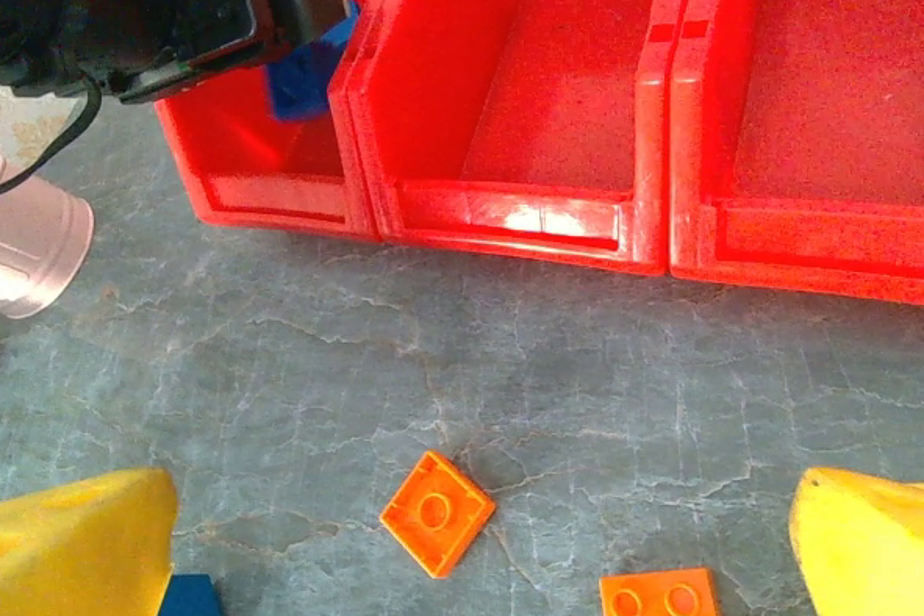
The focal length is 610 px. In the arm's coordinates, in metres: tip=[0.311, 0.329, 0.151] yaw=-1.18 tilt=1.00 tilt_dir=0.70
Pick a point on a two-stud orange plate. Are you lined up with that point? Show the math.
Two-stud orange plate: pixel (660, 610)
Spot straight below the gripper: (654, 544)
Offset right in the picture ≈ 0.003 m
Offset up in the picture ≈ -0.019 m
Picture right, in the arm's axes = (cos(yaw), sin(yaw)) = (cos(-1.18), sin(-1.18)) = (0.381, -0.925)
Picture up, in the arm's axes = (-sin(yaw), cos(yaw)) = (0.925, 0.381)
Move = offset right × picture right + offset up × picture up = 0.003 × (0.381, -0.925) + (-0.019) × (0.925, 0.381) = (-0.016, -0.010) m
Target = tip + move = (0.311, 0.329) + (-0.016, -0.010) = (0.295, 0.319) m
Length of the move = √((-0.016)² + (-0.010)²) = 0.019 m
Lined up (within 0.02 m)? 0.019 < 0.02, so yes
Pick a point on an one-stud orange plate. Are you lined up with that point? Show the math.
One-stud orange plate: pixel (438, 513)
Spot straight below the gripper: (654, 544)
Offset right in the picture ≈ -0.075 m
Offset up in the picture ≈ 0.012 m
Picture right, in the arm's axes = (cos(yaw), sin(yaw)) = (cos(-1.18), sin(-1.18)) = (0.381, -0.925)
Picture up, in the arm's axes = (-sin(yaw), cos(yaw)) = (0.925, 0.381)
Move = offset right × picture right + offset up × picture up = -0.075 × (0.381, -0.925) + 0.012 × (0.925, 0.381) = (-0.017, 0.074) m
Target = tip + move = (0.311, 0.329) + (-0.017, 0.074) = (0.294, 0.403) m
Length of the move = √((-0.017)² + 0.074²) = 0.076 m
Lined up (within 0.02 m)? 0.076 ≥ 0.02, so no
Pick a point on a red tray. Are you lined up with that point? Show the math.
Red tray: pixel (508, 204)
Spot straight below the gripper: (654, 544)
Offset right in the picture ≈ -0.030 m
Offset up in the picture ≈ 0.113 m
Picture right, in the arm's axes = (cos(yaw), sin(yaw)) = (cos(-1.18), sin(-1.18)) = (0.381, -0.925)
Picture up, in the arm's axes = (-sin(yaw), cos(yaw)) = (0.925, 0.381)
Move = offset right × picture right + offset up × picture up = -0.030 × (0.381, -0.925) + 0.113 × (0.925, 0.381) = (0.093, 0.071) m
Target = tip + move = (0.311, 0.329) + (0.093, 0.071) = (0.404, 0.400) m
Length of the move = √(0.093² + 0.071²) = 0.117 m
Lined up (within 0.02 m)? 0.117 ≥ 0.02, so no
